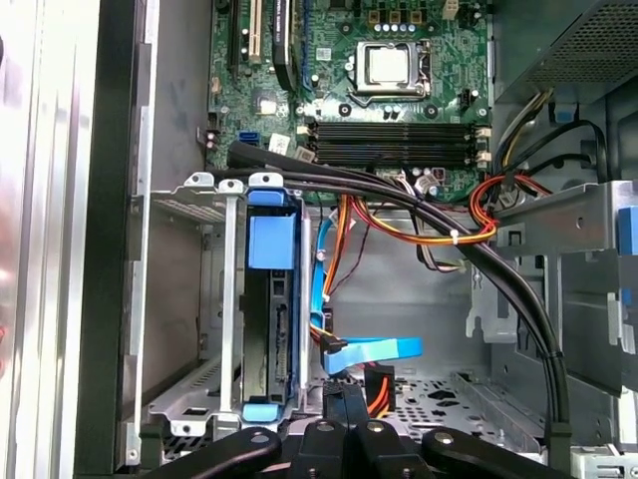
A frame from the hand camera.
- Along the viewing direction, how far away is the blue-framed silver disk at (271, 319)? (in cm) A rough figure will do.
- I'd say 20 centimetres.
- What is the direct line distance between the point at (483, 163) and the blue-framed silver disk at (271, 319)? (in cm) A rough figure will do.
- Straight line: 24 centimetres.
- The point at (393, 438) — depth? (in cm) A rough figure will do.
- That's 10 centimetres.
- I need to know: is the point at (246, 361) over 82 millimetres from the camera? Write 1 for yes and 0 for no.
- 1
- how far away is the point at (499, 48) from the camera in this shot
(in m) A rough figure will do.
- Close to 0.34 metres.
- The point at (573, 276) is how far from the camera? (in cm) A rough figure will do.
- 23 centimetres.
